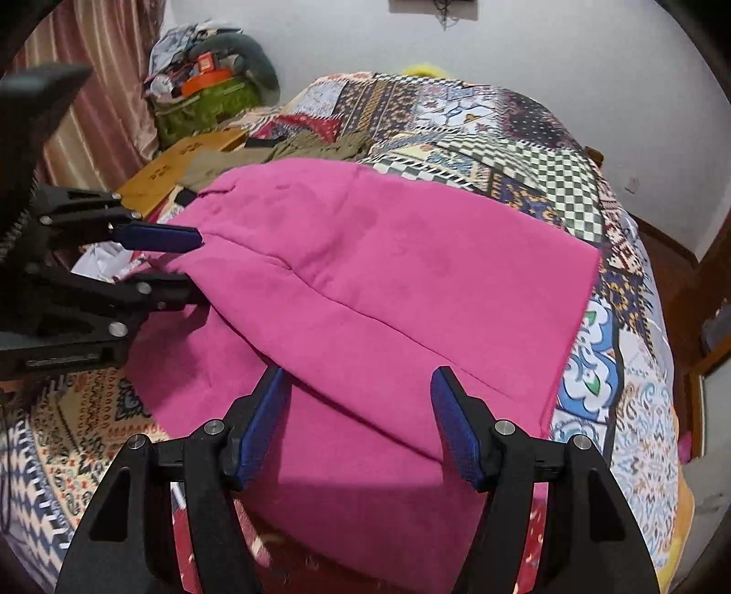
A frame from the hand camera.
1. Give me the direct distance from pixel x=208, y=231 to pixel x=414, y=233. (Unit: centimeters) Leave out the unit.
13.7
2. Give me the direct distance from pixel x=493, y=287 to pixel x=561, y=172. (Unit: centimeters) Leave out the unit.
35.1
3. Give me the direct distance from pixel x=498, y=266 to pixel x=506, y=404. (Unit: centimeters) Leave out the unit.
8.5
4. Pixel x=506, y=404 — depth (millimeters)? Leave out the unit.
120
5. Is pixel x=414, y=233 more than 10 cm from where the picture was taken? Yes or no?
Yes
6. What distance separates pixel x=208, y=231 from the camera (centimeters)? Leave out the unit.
17.0
